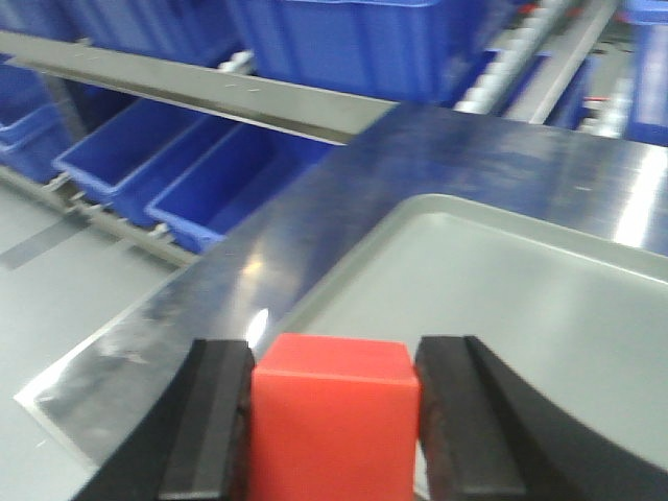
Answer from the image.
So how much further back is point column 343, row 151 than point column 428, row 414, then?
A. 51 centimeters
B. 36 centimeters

A

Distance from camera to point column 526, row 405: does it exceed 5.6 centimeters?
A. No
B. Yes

B

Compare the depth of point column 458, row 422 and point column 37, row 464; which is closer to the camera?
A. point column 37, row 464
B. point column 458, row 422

B

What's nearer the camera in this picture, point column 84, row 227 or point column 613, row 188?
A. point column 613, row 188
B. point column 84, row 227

A

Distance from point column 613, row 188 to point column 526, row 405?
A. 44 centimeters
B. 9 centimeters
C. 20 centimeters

A

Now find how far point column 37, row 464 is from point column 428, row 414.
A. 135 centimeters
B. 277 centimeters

A

